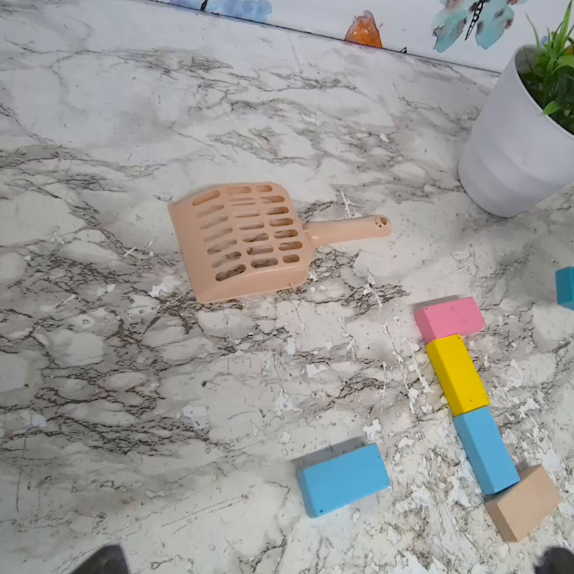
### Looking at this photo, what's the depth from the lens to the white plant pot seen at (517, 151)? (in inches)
16.0

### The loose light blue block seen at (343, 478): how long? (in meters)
0.060

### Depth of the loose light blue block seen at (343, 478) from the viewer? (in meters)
0.278

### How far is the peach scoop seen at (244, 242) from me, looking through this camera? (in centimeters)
31.5

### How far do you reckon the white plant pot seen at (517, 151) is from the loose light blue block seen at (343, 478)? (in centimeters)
33.0

